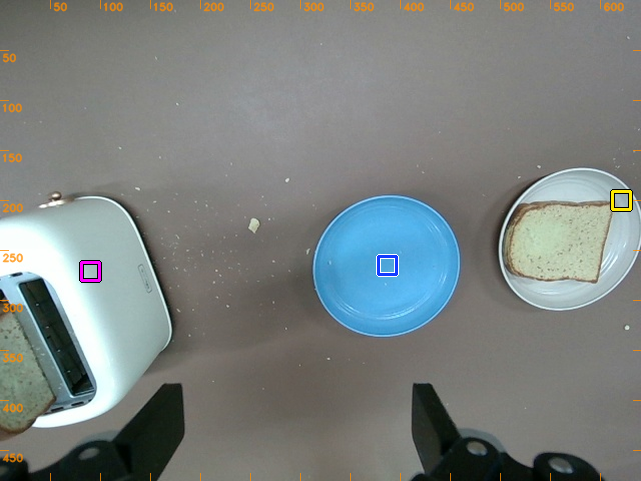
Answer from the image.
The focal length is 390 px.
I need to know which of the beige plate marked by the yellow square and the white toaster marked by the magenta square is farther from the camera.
beige plate
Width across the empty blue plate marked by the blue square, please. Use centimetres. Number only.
20.1
